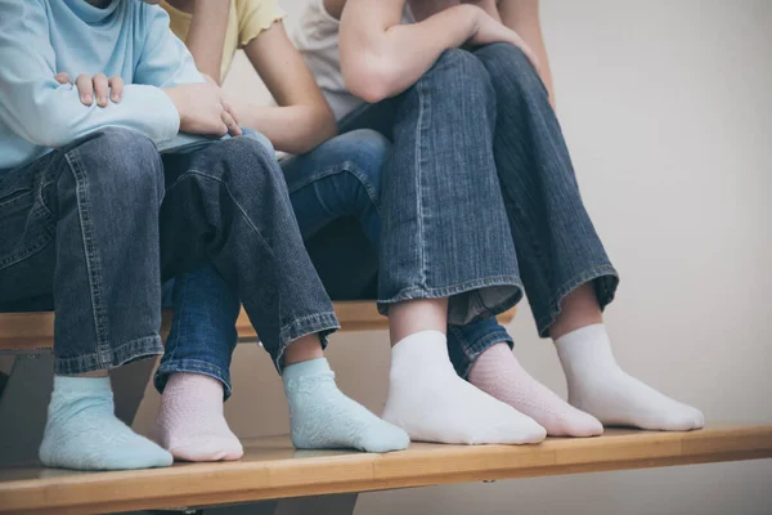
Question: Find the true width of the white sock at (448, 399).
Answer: Just about 0.09 m.

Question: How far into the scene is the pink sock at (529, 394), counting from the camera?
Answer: Its depth is about 1.79 m.

